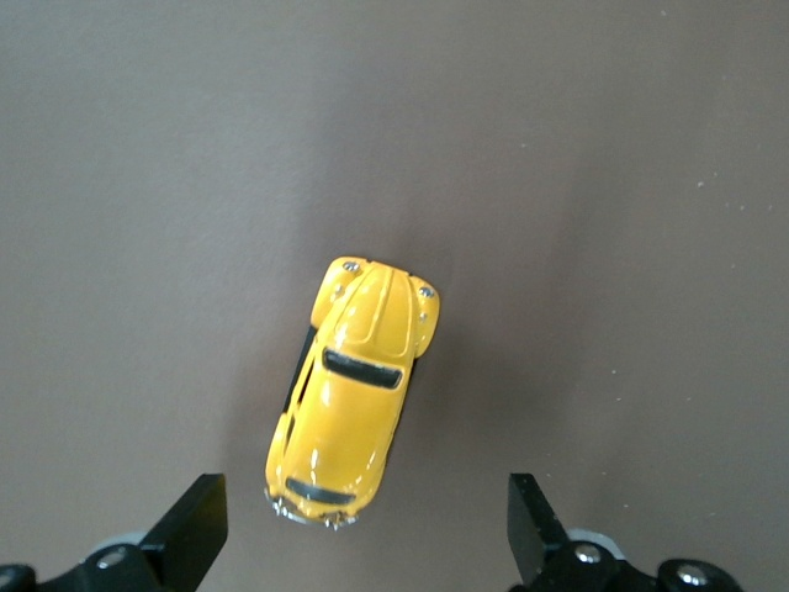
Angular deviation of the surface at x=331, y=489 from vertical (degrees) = 75
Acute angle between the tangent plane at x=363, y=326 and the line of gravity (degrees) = 81
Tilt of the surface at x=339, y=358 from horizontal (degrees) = 34
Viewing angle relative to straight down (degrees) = 8
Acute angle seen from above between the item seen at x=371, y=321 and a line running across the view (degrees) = 69
